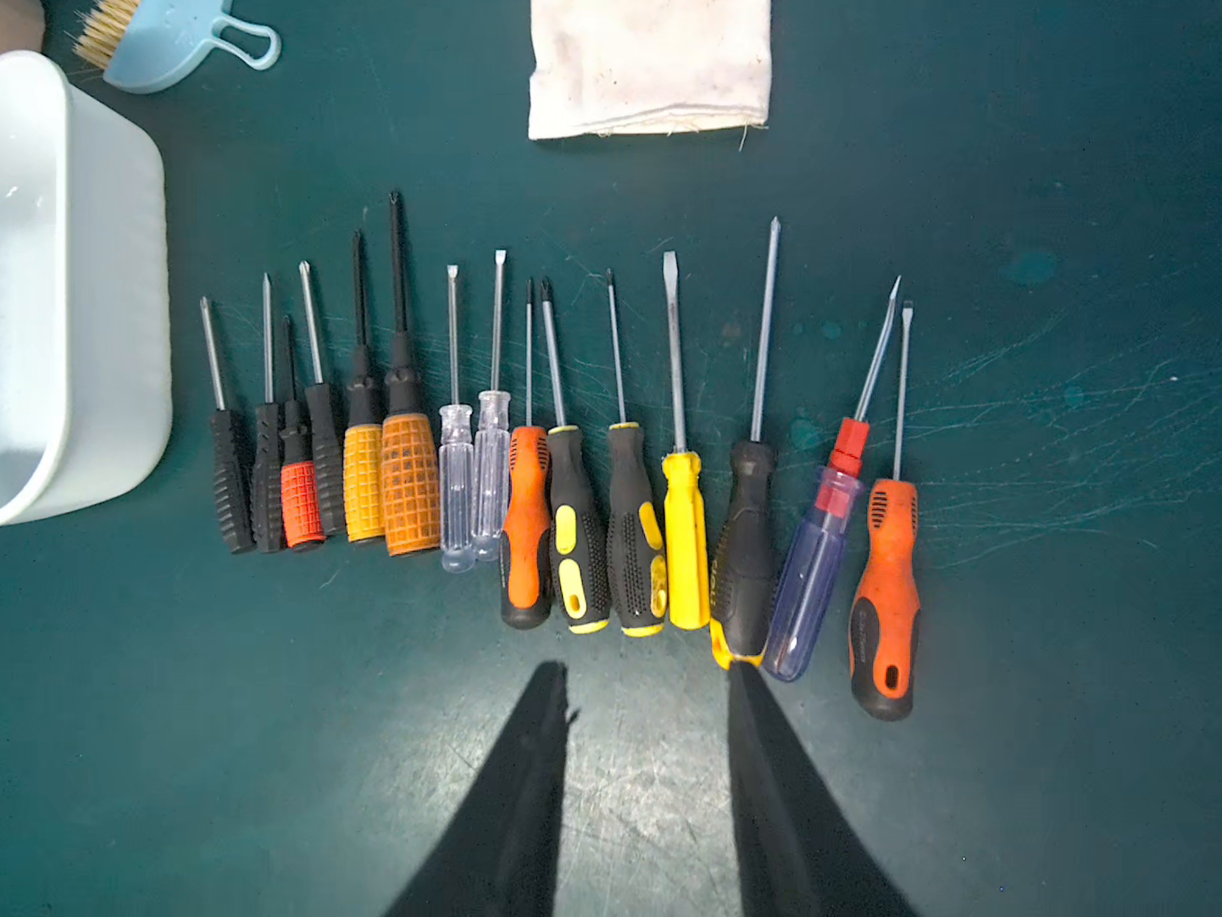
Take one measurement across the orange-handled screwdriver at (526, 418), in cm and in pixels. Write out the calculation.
Actual size ≈ 15.4 cm
Edges: (526, 290), (526, 629)
Size in pixels = 629 − 290 = 339 px
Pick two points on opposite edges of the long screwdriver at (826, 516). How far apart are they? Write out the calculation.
Actual size ≈ 16.5 cm
Edges: (777, 677), (899, 285)
Size in pixels = √((899 − 777)² + (677 − 285)²) = 411 px
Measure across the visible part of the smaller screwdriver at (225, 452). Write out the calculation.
Actual size ≈ 14.6 cm
Edges: (207, 298), (238, 552)
Size in pixels = √((238 − 207)² + (552 − 298)²) = 256 px
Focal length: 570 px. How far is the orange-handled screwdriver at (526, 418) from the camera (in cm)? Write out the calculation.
Depth = focal length × actual size ÷ size in pixels = 570 × 15.4 ÷ 339 = 25.9 cm
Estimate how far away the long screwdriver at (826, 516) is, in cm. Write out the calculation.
Depth = focal length × actual size ÷ size in pixels = 570 × 16.5 ÷ 411 = 22.9 cm
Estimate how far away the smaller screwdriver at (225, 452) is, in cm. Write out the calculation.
Depth = focal length × actual size ÷ size in pixels = 570 × 14.6 ÷ 256 = 32.5 cm
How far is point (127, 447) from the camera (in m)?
0.311
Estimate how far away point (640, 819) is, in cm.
25.0
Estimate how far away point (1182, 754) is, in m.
0.213
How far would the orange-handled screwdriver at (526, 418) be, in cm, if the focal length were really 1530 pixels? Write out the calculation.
Depth = focal length × actual size ÷ size in pixels = 1530 × 15.4 ÷ 339 = 69.5 cm
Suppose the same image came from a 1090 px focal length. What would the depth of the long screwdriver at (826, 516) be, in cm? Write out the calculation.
Depth = focal length × actual size ÷ size in pixels = 1090 × 16.5 ÷ 411 = 43.8 cm
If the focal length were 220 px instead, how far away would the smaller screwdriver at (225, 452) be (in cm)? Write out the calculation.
Depth = focal length × actual size ÷ size in pixels = 220 × 14.6 ÷ 256 = 12.5 cm
